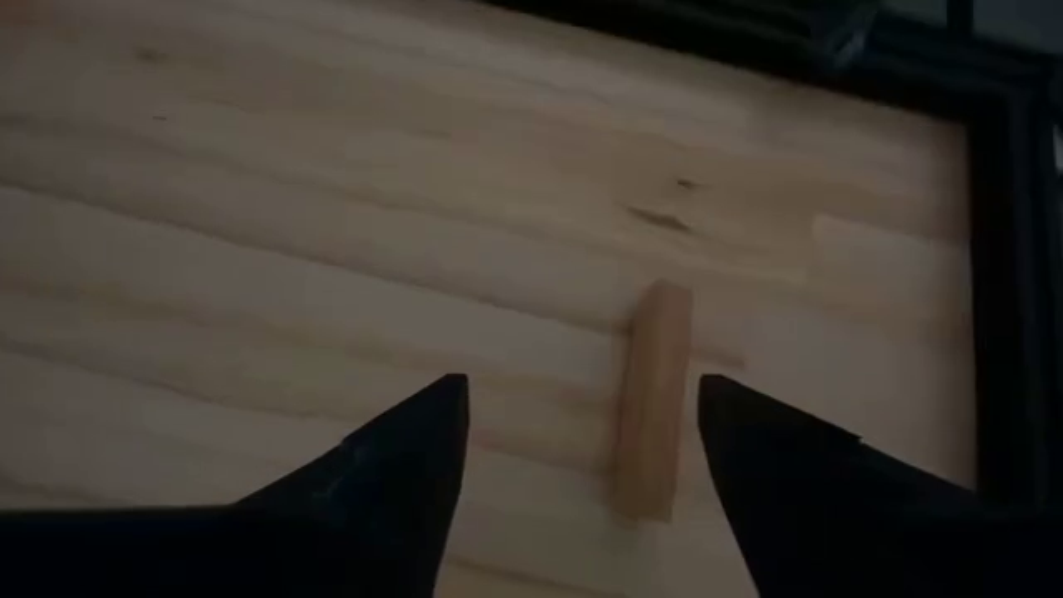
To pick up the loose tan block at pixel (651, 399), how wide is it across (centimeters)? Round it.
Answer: approx. 2 cm
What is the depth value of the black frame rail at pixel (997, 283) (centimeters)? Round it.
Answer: approx. 21 cm
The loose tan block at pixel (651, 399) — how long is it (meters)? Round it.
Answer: approx. 0.08 m
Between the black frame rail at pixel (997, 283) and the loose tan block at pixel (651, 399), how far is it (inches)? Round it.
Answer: approx. 6 in
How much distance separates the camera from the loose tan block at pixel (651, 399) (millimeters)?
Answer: approx. 183 mm
